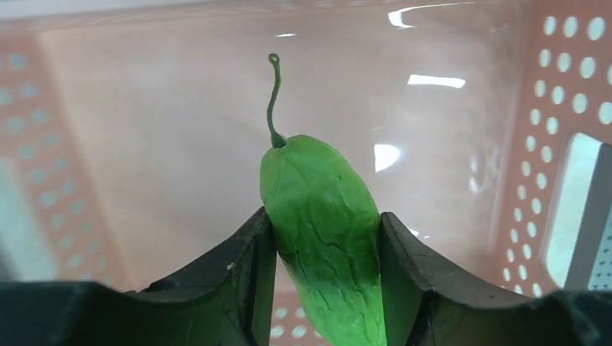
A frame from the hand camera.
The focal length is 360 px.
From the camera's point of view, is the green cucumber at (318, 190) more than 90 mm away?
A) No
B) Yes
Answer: B
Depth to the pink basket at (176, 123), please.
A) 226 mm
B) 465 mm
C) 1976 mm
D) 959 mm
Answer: A
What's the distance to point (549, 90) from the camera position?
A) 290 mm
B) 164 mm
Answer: B
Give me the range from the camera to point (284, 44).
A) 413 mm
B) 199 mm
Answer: B
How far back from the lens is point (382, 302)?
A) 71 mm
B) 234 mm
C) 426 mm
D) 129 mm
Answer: D
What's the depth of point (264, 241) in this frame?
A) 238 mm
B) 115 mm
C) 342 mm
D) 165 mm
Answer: B
